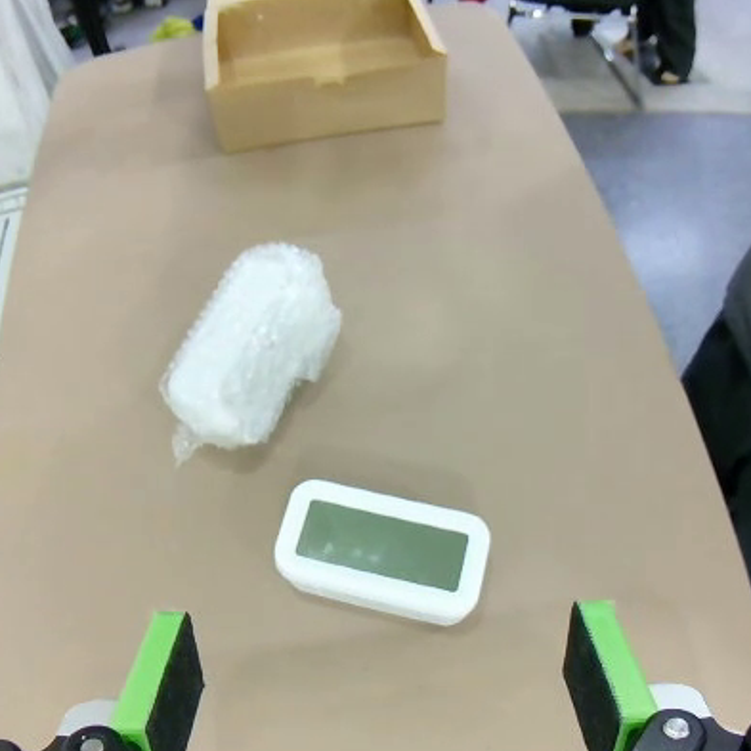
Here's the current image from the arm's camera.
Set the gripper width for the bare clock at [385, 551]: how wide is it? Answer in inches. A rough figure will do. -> 3in
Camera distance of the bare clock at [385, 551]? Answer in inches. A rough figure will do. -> 17in
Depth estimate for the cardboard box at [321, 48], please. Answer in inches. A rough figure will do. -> 30in
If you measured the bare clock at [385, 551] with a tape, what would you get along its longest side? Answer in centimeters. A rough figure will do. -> 13cm
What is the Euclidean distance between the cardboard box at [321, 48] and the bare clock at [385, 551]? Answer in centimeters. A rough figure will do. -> 64cm
